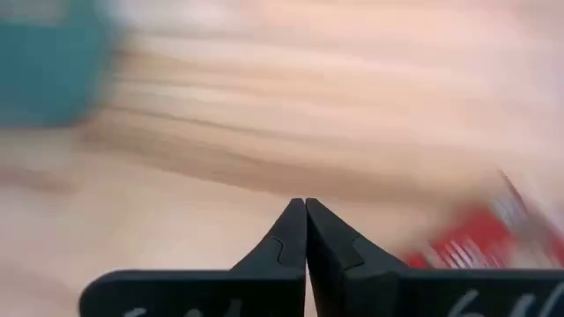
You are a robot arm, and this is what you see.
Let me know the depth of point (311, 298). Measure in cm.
approximately 20.4 cm

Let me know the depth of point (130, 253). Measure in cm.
approximately 23.6 cm

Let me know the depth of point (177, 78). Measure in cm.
approximately 28.8 cm

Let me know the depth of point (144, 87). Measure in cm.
approximately 29.2 cm

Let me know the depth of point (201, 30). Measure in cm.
approximately 30.6 cm

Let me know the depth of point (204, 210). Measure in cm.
approximately 23.9 cm

